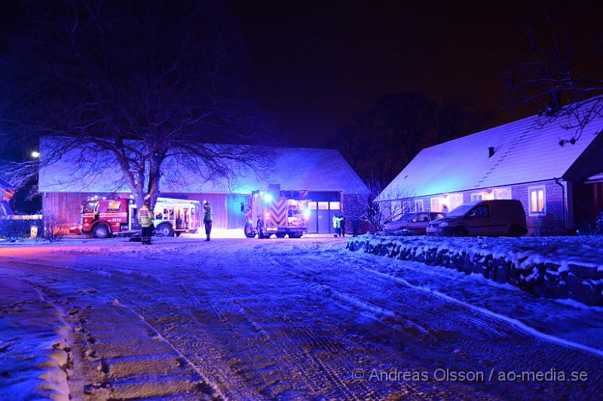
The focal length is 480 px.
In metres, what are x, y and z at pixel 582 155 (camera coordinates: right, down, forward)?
(13.46, -2.15, 22.80)

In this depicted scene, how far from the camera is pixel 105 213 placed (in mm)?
30141

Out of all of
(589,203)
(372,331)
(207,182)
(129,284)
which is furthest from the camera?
(207,182)

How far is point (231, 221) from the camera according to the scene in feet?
128

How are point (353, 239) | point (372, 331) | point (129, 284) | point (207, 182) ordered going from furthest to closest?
point (207, 182)
point (353, 239)
point (129, 284)
point (372, 331)

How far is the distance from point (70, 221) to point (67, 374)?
112ft

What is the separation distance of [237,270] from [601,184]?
66.9ft

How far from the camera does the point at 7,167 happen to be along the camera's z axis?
25.5 m

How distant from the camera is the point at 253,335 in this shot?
576 centimetres

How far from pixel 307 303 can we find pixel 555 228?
19727 mm

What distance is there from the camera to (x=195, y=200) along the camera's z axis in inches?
1491

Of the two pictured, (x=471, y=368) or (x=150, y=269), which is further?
(x=150, y=269)

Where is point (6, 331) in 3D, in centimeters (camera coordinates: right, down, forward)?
(-337, 149, 543)

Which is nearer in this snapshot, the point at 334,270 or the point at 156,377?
the point at 156,377

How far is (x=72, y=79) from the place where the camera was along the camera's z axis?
79.4 feet

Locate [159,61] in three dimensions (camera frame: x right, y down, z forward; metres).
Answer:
(-7.61, -7.45, 25.48)

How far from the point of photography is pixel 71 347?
17.0 ft

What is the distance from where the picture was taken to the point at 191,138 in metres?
27.3

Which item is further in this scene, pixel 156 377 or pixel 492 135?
pixel 492 135

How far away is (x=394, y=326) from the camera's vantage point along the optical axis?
6.15 meters

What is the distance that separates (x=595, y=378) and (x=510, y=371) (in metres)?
0.69

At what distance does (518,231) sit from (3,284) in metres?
20.2

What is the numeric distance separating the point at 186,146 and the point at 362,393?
82.5 feet
